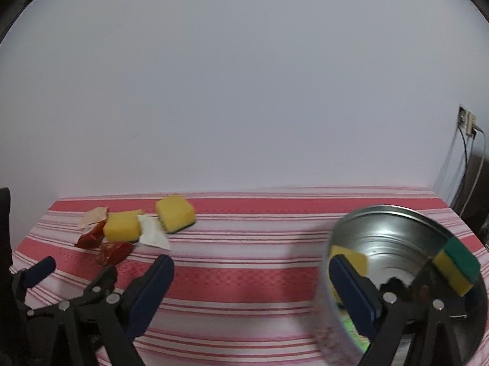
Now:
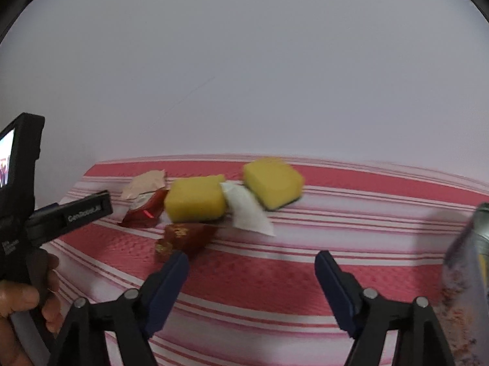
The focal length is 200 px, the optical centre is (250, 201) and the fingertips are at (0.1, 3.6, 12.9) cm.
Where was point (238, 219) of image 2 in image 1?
[147, 239]
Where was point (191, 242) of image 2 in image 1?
[115, 253]
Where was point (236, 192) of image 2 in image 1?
[147, 221]
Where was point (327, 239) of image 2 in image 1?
[207, 251]
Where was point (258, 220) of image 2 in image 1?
[160, 240]
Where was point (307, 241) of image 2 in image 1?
[193, 252]
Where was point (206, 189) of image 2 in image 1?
[128, 220]
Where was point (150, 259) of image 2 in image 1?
[93, 268]
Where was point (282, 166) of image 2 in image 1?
[180, 201]
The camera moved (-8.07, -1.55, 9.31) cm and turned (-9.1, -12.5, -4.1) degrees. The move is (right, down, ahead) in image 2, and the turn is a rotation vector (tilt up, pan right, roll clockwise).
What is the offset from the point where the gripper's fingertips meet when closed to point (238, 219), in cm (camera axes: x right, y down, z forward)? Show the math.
In image 1: (147, 239)
Lens distortion: too large to triangulate
Depth ≈ 18.3 cm
Right of the camera = (x - centre x) × depth / focal length = (238 - 250) × 18.3 / 200 = -1.1 cm
Down from the camera = (y - centre y) × depth / focal length = (219 - 201) × 18.3 / 200 = 1.6 cm
From the fingertips = (right, down, depth) - fingertips = (-1.1, 1.6, 18.3) - (0.1, 3.6, 12.9) = (-1.2, -2.0, 5.4) cm
Between the fingers? no
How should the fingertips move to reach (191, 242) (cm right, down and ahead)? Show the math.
In image 1: (115, 253)
Lens distortion: too large to triangulate
Depth ≈ 16.6 cm
Right of the camera ≈ -5.2 cm
Down from the camera ≈ 3.6 cm
From the fingertips = (right, down, depth) - fingertips = (-5.2, 3.6, 16.6) - (0.1, 3.6, 12.9) = (-5.3, 0.0, 3.7) cm
Between the fingers? no
